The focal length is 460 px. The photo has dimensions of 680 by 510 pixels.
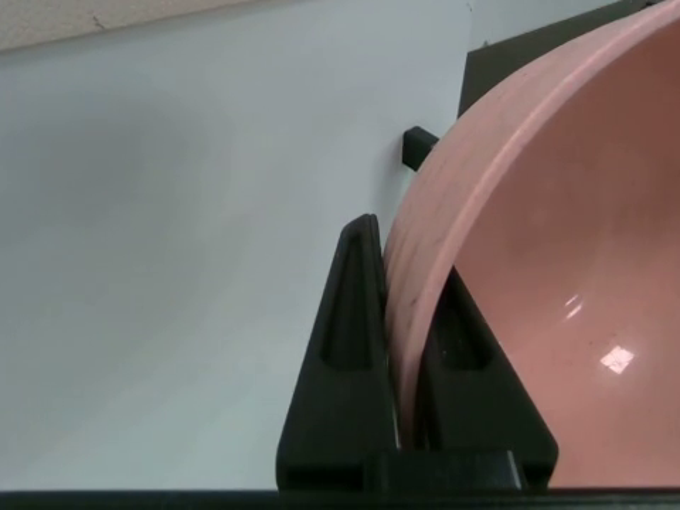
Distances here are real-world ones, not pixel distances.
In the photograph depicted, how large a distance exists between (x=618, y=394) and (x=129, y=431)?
21.3 cm

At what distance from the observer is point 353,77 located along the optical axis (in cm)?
20.7

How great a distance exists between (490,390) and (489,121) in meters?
0.049

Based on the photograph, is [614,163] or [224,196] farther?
[224,196]

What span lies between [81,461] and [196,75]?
0.179m

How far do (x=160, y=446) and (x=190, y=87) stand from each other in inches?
7.31

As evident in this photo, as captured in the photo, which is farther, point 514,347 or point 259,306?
point 259,306

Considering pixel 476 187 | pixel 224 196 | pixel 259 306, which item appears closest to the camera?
pixel 476 187

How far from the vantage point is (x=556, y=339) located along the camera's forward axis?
0.535 feet

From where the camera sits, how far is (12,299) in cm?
15.8

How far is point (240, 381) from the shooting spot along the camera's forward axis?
0.265 meters

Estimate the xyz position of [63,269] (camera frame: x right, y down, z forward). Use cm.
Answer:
(-9.6, 0.5, 16.5)

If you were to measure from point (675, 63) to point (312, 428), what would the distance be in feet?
0.403

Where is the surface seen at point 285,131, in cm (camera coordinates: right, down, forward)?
(-2.2, -5.2, 19.7)

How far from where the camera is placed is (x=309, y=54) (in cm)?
18.5

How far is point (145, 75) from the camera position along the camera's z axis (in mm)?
149

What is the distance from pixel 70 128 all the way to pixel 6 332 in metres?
0.075

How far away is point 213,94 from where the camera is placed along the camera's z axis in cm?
16.8

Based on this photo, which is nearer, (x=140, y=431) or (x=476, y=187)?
(x=476, y=187)

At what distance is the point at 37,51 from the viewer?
0.419 ft

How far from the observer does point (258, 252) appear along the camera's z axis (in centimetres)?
22.3

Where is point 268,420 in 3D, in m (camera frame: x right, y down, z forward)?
(-0.046, 0.108, 0.307)

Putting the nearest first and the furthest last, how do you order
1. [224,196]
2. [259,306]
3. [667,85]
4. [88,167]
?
1. [667,85]
2. [88,167]
3. [224,196]
4. [259,306]
